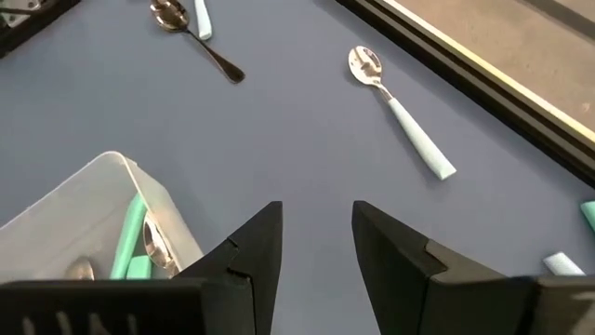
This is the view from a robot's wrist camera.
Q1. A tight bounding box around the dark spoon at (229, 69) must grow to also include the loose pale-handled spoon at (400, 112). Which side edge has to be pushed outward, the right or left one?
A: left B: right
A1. B

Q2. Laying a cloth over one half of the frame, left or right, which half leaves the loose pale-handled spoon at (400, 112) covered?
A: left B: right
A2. B

